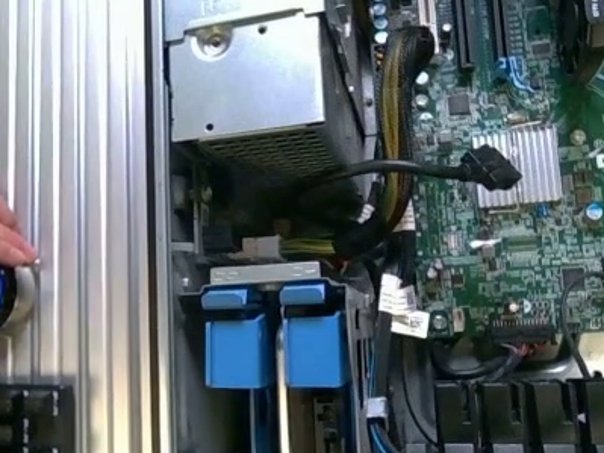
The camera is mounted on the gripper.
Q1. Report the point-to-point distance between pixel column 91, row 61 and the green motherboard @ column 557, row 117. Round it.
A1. 33 centimeters

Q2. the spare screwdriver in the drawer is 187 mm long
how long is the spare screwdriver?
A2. the spare screwdriver is 187 mm long.

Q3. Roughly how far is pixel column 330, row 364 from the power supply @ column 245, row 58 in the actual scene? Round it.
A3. 12 centimeters

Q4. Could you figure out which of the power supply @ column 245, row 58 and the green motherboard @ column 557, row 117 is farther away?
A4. the green motherboard

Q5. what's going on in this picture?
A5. it's a look down into an open computer case, with a green circuit board on the right, a metal box at the top, bundles of cables in the middle and blue plastic parts near the bottom.

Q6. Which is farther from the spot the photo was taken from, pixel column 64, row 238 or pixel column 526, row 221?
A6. pixel column 64, row 238

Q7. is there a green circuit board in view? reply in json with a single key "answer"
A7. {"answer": "yes"}

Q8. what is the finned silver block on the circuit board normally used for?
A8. keeping a chip cool

